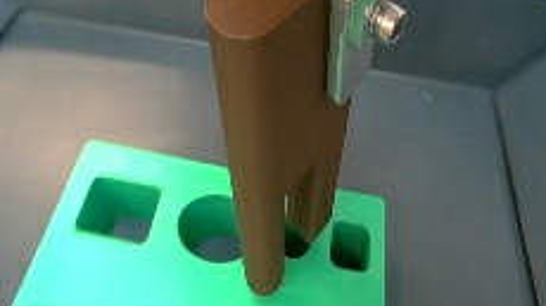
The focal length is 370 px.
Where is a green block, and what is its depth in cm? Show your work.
Location: (117, 278)
Endpoints: (22, 287), (383, 287)
Apparent size = 383 - 22 = 361 px
Physical size ≈ 22.9 cm
Distance = focal length * physical size / apparent size = 370 * 22.9 / 361 = 23.5 cm
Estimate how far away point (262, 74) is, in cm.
11.2
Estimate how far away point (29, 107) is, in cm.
35.8
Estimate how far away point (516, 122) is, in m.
0.362
